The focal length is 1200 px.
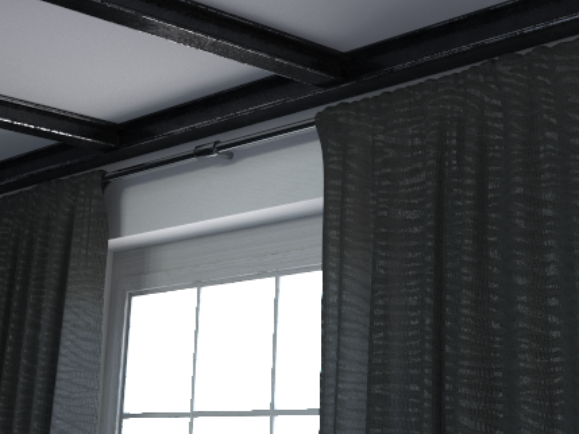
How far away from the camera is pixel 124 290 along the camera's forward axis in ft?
11.5

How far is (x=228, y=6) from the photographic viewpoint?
7.91ft

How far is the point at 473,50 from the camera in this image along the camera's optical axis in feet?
7.85

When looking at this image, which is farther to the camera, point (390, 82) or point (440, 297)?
point (390, 82)

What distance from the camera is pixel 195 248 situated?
3311 mm

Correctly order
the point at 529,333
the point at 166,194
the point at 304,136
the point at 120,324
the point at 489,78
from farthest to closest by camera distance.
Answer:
the point at 120,324
the point at 166,194
the point at 304,136
the point at 489,78
the point at 529,333

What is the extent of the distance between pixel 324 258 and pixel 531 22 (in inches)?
26.7

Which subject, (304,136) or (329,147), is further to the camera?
(304,136)

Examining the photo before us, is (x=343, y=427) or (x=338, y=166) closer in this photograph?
(x=343, y=427)

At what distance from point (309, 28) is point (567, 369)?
0.91m

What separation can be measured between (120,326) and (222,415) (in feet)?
1.74

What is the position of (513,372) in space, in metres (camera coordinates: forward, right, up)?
(2.13, 0.39, -0.27)

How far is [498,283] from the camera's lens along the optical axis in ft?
7.35

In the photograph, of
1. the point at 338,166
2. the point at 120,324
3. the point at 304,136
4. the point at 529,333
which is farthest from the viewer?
the point at 120,324

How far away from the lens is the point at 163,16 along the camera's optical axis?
237 cm

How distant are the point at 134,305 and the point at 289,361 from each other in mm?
692

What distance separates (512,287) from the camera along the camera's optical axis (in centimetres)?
216

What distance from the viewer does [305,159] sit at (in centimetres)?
283

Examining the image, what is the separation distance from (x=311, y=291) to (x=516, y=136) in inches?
35.2

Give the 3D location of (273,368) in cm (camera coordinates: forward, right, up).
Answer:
(299, -4, -37)

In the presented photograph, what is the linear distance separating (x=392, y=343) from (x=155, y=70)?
0.91 meters

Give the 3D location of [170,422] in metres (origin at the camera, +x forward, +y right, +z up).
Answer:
(3.29, -0.32, -0.54)

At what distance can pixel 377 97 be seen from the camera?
8.34 ft
